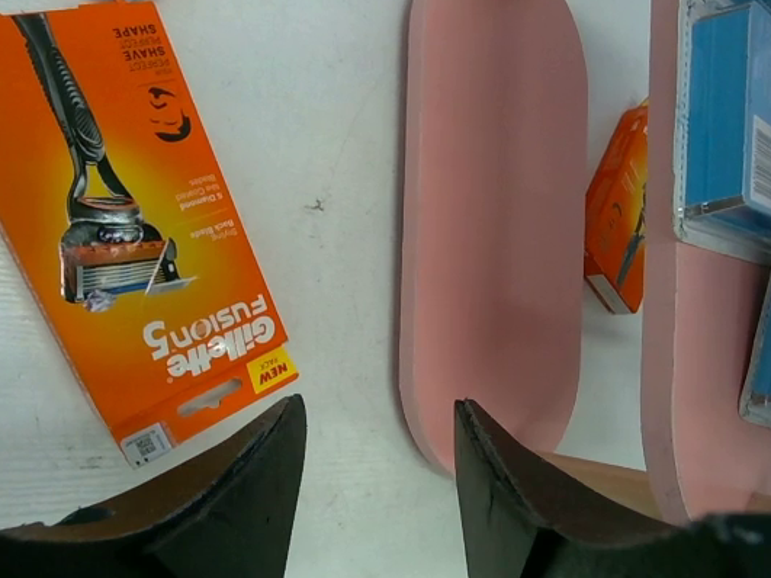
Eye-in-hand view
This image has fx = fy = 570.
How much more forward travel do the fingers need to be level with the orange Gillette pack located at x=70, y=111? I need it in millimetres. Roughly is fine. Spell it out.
One hundred forty-eight millimetres
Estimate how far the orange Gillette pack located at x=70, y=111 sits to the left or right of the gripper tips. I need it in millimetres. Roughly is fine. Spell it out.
Left: one hundred forty millimetres
